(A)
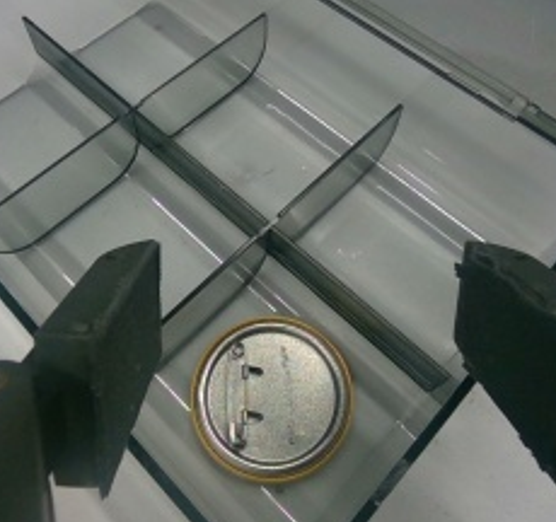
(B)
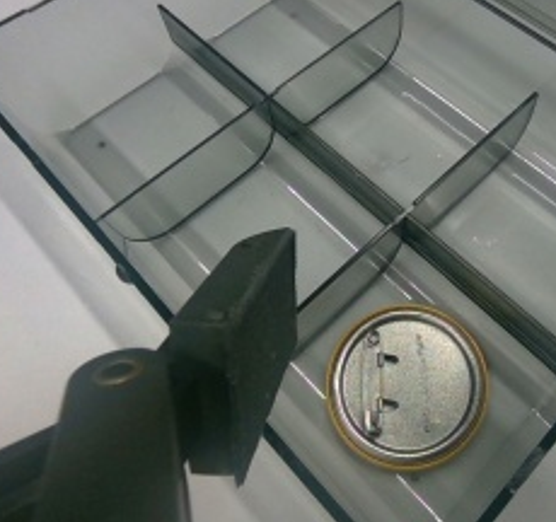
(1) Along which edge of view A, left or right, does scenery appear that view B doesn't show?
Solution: right
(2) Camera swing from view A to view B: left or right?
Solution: left
